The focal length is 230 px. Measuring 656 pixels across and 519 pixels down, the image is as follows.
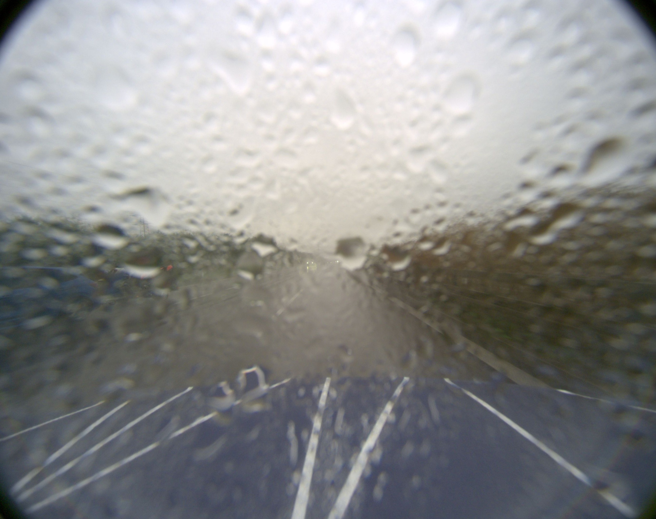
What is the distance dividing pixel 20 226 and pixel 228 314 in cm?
1759

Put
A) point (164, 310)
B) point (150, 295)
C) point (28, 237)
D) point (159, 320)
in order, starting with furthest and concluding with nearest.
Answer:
point (28, 237)
point (150, 295)
point (164, 310)
point (159, 320)

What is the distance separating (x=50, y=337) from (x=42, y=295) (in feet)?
3.29

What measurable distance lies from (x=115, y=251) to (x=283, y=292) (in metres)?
20.3

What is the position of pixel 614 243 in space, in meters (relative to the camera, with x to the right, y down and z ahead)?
(4.34, -0.28, 3.50)

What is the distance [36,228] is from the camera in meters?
15.4

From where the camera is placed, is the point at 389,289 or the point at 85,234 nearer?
the point at 389,289

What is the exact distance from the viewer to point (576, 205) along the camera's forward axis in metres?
3.55

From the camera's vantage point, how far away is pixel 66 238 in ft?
53.0

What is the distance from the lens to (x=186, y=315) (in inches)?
287

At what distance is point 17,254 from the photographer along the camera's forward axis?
13.8m

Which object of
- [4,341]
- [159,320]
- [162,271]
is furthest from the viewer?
[162,271]

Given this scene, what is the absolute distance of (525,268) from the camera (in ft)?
15.4

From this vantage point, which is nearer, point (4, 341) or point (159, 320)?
point (4, 341)

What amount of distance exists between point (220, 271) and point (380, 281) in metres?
27.7

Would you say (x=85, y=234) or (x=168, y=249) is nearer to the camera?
(x=85, y=234)

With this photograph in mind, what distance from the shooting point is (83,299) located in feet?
20.8

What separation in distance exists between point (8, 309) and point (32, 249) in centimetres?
1495

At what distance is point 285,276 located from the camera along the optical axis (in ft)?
78.8

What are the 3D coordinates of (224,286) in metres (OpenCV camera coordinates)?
(-6.72, 1.61, 14.85)

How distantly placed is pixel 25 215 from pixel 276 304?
20930 millimetres

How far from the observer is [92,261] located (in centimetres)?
1808

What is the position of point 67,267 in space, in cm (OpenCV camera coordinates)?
(-1802, 36, 1588)
